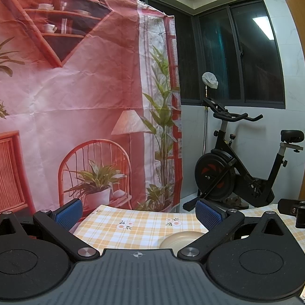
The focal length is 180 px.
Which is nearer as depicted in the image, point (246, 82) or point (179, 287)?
point (179, 287)

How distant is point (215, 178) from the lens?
1566mm

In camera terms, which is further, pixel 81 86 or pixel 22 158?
pixel 81 86

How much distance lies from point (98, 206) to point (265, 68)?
1866 millimetres

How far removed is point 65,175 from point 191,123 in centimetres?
141.6

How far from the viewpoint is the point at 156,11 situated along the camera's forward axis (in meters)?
0.937

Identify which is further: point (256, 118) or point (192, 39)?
point (192, 39)

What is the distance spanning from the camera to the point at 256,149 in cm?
146.9

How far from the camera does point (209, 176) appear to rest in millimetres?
1628

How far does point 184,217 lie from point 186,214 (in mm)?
35

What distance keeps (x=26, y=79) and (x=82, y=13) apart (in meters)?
0.424

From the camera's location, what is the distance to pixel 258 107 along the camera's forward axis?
1.389 m

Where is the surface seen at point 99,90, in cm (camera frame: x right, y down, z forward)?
(-23.8, -28.6, 74.1)

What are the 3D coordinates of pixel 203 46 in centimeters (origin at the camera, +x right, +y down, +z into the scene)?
(66.2, -133.7, 186.1)

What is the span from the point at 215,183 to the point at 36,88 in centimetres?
155.9

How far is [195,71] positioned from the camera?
1.912 meters

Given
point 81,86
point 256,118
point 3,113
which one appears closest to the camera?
point 3,113

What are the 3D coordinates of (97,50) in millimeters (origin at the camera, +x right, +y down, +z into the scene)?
(-247, -482, 692)

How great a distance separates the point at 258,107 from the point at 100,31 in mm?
1435

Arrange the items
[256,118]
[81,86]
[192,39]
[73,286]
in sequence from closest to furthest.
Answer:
[73,286]
[81,86]
[256,118]
[192,39]

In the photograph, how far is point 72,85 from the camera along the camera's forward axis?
63.8cm

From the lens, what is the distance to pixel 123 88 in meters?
0.842

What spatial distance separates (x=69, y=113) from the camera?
651 millimetres
